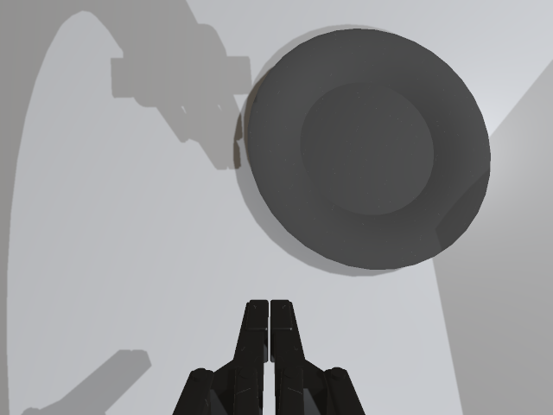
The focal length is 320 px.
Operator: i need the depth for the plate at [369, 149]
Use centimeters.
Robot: The camera is 29.7 cm from the plate at [369, 149].
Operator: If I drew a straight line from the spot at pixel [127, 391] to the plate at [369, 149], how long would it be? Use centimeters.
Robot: My estimate is 28.7 cm.
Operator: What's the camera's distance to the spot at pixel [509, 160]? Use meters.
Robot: About 0.315 m.
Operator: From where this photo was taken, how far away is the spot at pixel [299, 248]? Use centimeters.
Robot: Roughly 27.9 cm.
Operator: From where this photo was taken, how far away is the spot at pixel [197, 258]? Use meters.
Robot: Maybe 0.269 m.
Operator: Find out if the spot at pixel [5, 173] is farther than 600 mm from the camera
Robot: no
